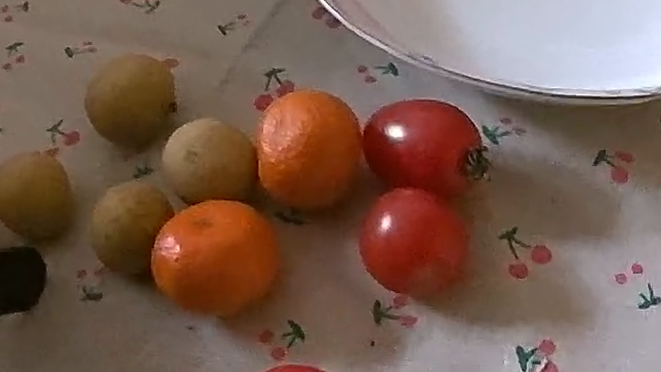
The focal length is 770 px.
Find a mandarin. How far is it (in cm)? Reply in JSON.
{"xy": [218, 247], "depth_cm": 20.0}
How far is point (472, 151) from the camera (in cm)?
20.6
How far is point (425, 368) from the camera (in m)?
0.20
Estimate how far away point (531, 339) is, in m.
0.20
